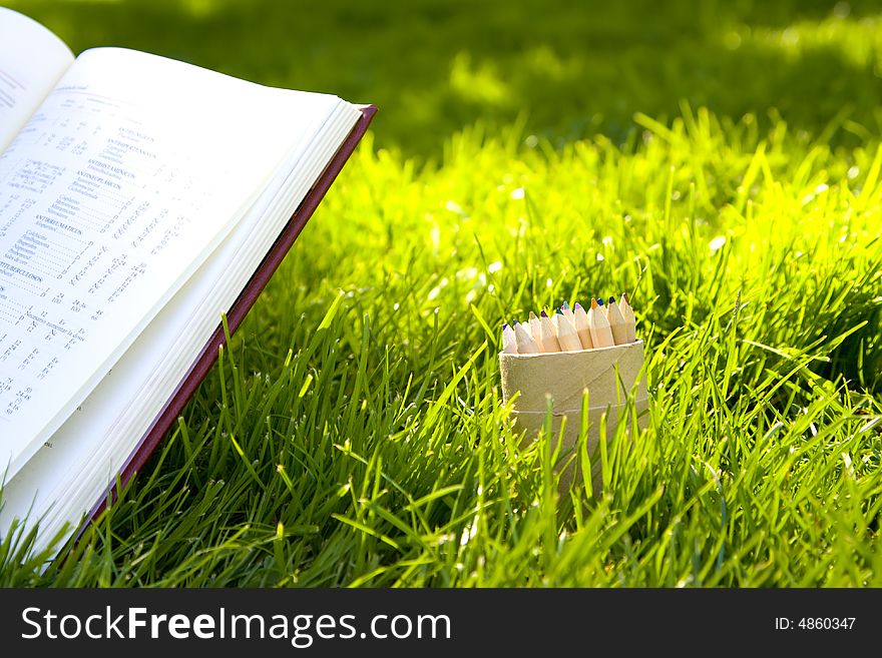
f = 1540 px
Does the cardboard pencil box measure less than 20 mm from side to side? Answer: no
How far is the cardboard pencil box from me, looking through this camera? Answer: 555 mm
